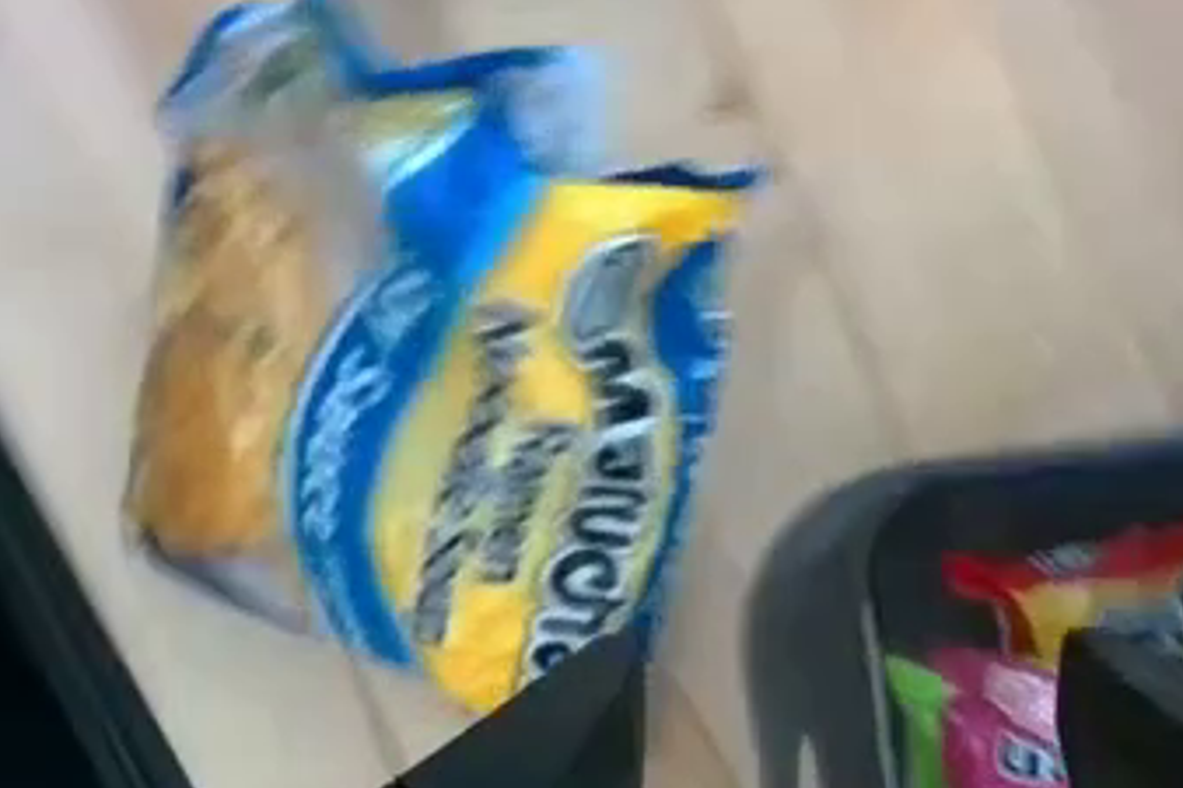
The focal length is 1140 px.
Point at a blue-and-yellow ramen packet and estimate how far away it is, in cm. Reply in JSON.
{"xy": [428, 397], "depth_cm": 17.5}
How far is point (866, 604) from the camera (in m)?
0.23
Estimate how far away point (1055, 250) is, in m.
0.22
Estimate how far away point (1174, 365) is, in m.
0.22
